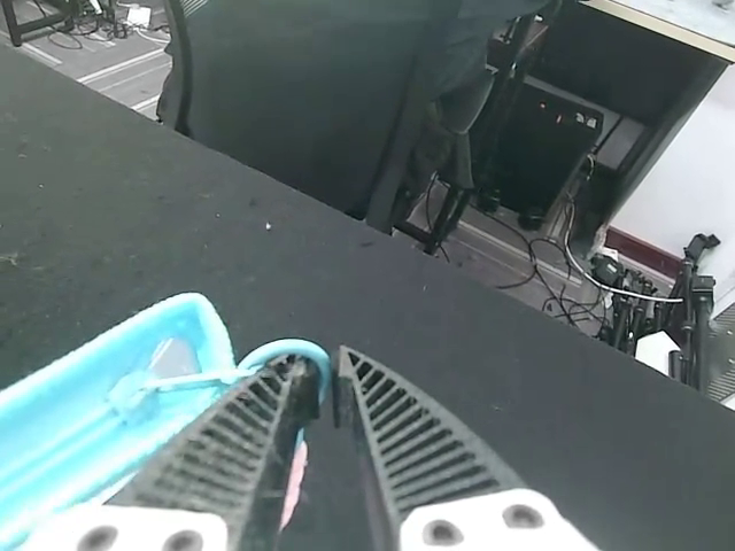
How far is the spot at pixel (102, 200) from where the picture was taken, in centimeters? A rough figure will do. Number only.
41
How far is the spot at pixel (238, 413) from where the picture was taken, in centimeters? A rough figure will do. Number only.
10
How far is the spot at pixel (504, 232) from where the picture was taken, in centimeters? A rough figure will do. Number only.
145
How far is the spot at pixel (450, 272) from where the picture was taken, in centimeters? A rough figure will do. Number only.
43
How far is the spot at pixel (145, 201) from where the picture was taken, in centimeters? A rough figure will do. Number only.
42
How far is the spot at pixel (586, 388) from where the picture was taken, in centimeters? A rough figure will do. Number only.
38
